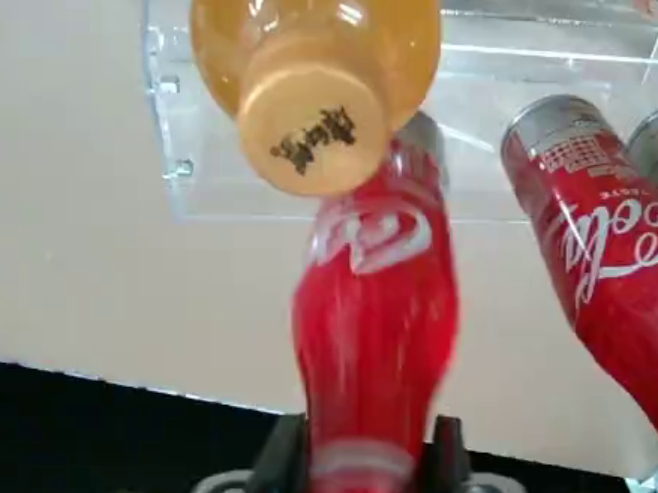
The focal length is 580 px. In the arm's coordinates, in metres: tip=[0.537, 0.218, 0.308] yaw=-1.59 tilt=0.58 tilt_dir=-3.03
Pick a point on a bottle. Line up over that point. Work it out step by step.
Bottle: at (317, 24)
Spot straight below the gripper: (357, 35)
Gap right in the image ≈ -0.006 m
Gap up in the image ≈ 0.101 m
Image right, in the arm's axes = (cos(yaw), sin(yaw)) = (cos(-1.59), sin(-1.59)) = (-0.019, -1.000)
Image up, in the arm's axes = (-sin(yaw), cos(yaw)) = (1.000, -0.019)
Move = gap right × image right + gap up × image up = -0.006 × (-0.019, -1.000) + 0.101 × (1.000, -0.019) = (0.101, 0.004) m
Target = tip + move = (0.537, 0.218) + (0.101, 0.004) = (0.638, 0.222) m
Distance to move = √(0.101² + 0.004²) = 0.101 m
Lined up to begin with (within 0.02 m)? 0.101 ≥ 0.02, so no
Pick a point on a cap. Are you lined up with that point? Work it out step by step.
Cap: at (314, 114)
Spot straight below the gripper: (357, 35)
Gap right in the image ≈ -0.007 m
Gap up in the image ≈ 0.090 m (as if seen from straight overhead; perspective puts the point's pixel below the landing spot)
Image right, in the arm's axes = (cos(yaw), sin(yaw)) = (cos(-1.59), sin(-1.59)) = (-0.019, -1.000)
Image up, in the arm's axes = (-sin(yaw), cos(yaw)) = (1.000, -0.019)
Move = gap right × image right + gap up × image up = -0.007 × (-0.019, -1.000) + 0.090 × (1.000, -0.019) = (0.090, 0.005) m
Target = tip + move = (0.537, 0.218) + (0.090, 0.005) = (0.627, 0.223) m
Distance to move = √(0.090² + 0.005²) = 0.090 m
Lined up (within 0.02 m)? 0.090 ≥ 0.02, so no
